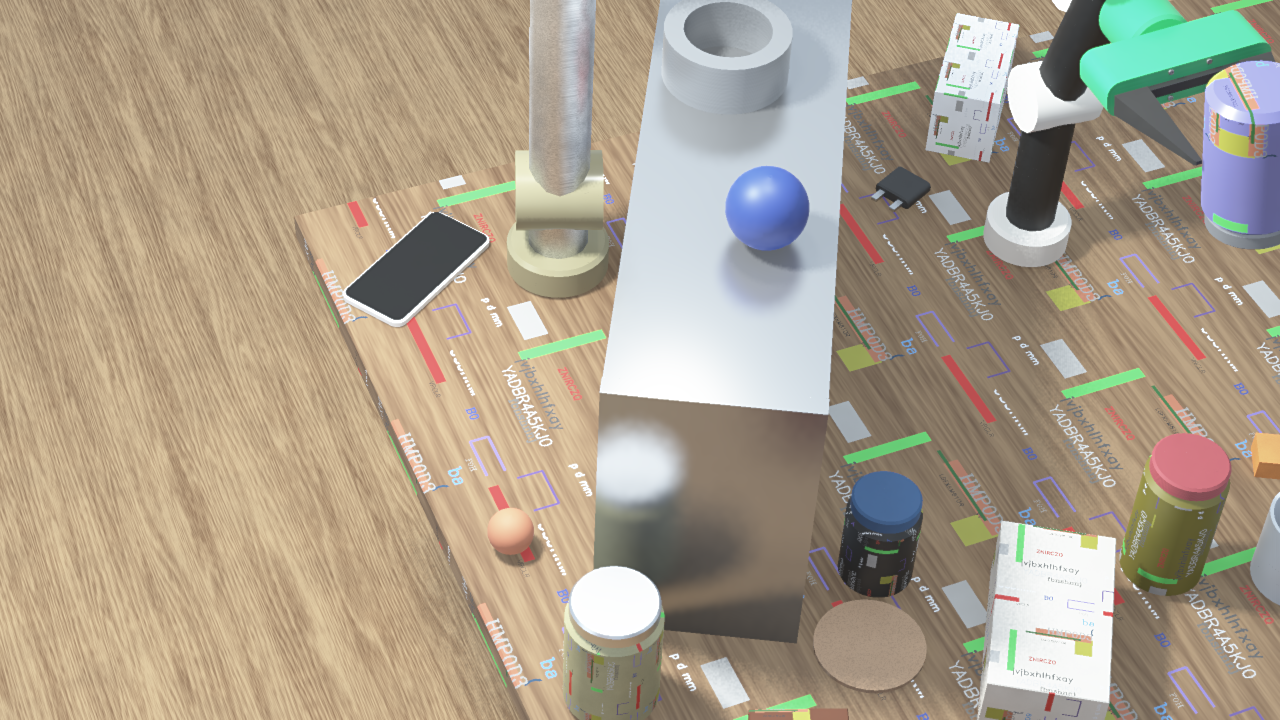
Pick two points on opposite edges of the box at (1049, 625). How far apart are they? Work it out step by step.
Physical size ≈ 10.1 cm
Edges: (986, 619), (1111, 631)
Apparent size = √((1111 - 986)² + (631 - 619)²) = 126 px
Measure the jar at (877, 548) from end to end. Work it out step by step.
Physical size ≈ 10.9 cm
Edges: (870, 596), (891, 472)
Apparent size = √((891 - 870)² + (596 - 472)²) = 126 px
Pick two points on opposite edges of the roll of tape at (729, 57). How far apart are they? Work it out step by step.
Physical size ≈ 10.7 cm
Edges: (662, 57), (789, 57)
Apparent size = 789 - 662 = 127 px
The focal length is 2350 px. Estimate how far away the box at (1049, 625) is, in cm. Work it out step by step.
Distance = focal length · physical size / apparent size = 2350 · 10.1 / 126 = 188.4 cm
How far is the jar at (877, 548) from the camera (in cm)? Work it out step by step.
Distance = focal length · physical size / apparent size = 2350 · 10.9 / 126 = 203.3 cm
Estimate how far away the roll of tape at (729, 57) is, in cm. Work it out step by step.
Distance = focal length · physical size / apparent size = 2350 · 10.7 / 127 = 198.0 cm
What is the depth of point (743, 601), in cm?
191.6
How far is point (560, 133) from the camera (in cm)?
208.7
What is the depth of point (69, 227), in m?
3.441
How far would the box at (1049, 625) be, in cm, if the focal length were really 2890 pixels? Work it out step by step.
Distance = focal length · physical size / apparent size = 2890 · 10.1 / 126 = 231.7 cm
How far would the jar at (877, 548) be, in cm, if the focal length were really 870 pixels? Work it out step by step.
Distance = focal length · physical size / apparent size = 870 · 10.9 / 126 = 75.3 cm
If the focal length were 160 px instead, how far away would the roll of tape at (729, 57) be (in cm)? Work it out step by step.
Distance = focal length · physical size / apparent size = 160 · 10.7 / 127 = 13.5 cm
